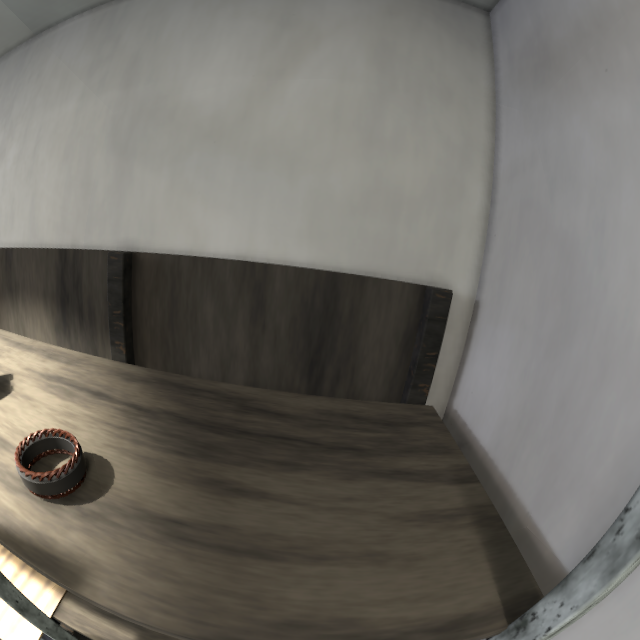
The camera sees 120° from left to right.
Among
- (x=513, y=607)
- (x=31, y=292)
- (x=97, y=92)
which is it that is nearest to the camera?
(x=513, y=607)

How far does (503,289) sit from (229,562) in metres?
0.727

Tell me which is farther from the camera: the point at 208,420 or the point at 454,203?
the point at 454,203

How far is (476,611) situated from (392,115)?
3.134ft

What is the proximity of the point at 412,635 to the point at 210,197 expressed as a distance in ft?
2.926

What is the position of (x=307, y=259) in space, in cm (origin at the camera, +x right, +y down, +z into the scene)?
(-3.0, -14.5, 72.5)

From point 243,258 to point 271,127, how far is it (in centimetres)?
33.7

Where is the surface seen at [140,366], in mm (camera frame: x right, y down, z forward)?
(-524, 136, 784)

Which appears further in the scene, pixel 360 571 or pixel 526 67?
pixel 526 67

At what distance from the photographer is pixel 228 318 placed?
2.453ft

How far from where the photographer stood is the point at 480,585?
0.251 metres

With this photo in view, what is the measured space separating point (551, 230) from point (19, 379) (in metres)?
1.236

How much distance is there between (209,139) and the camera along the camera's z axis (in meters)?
0.646

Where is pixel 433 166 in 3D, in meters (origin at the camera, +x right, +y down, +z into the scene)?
(0.283, -0.383, 0.664)

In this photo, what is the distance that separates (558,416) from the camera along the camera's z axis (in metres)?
0.387

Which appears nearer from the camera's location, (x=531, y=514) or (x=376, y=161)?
(x=531, y=514)

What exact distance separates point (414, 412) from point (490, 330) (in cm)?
27.3

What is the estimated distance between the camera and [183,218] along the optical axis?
2.285 feet

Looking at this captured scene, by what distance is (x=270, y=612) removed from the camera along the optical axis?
0.220 meters

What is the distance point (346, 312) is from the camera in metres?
0.744

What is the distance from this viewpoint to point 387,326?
29.63 inches

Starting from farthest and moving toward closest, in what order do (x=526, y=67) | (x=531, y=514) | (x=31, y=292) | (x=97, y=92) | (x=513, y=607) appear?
(x=31, y=292) > (x=97, y=92) > (x=526, y=67) > (x=531, y=514) > (x=513, y=607)

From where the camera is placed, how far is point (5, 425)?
1.133 ft
